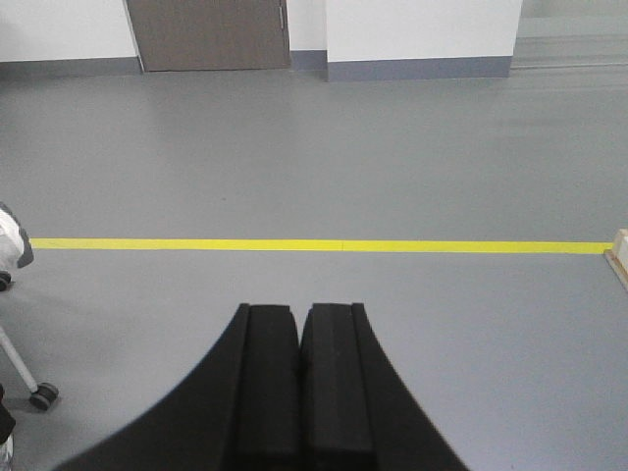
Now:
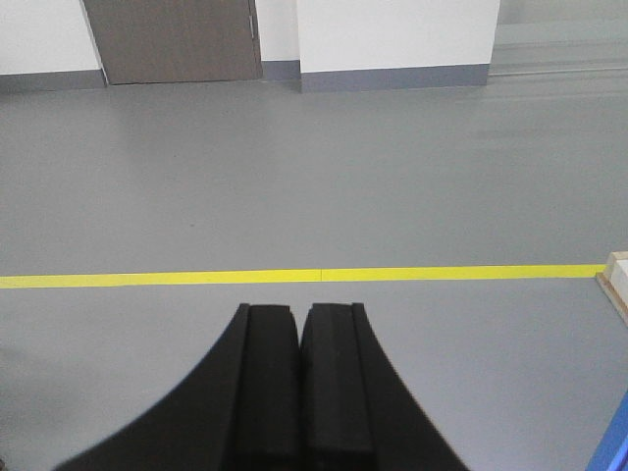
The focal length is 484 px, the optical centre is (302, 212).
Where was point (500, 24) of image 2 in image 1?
[524, 16]
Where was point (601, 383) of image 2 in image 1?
[602, 345]
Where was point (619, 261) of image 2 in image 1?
[626, 237]
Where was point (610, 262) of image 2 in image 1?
[618, 239]
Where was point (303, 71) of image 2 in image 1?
[330, 60]
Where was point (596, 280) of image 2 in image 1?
[604, 256]
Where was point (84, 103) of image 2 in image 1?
[122, 88]
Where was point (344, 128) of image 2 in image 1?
[368, 114]
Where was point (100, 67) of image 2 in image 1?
[137, 55]
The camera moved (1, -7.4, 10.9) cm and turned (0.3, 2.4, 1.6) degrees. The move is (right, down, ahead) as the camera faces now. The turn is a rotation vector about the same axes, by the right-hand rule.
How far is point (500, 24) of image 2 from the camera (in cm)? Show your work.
Match in image 1: (524, 16)
Lens distortion: small
Without the rotation = (524, 16) rotated by (-0.3, -2.4, -1.6) degrees = (494, 17)
Disparity in y = 17 - 24 = -7 px, too small to triangulate
Depth: about 248.7 cm
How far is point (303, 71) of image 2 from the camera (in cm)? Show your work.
Match in image 1: (330, 60)
Lens distortion: small
Without the rotation = (330, 60) rotated by (-0.3, -2.4, -1.6) degrees = (305, 63)
Disparity in y = 63 - 71 = -8 px, too small to triangulate
Depth: about 255.0 cm
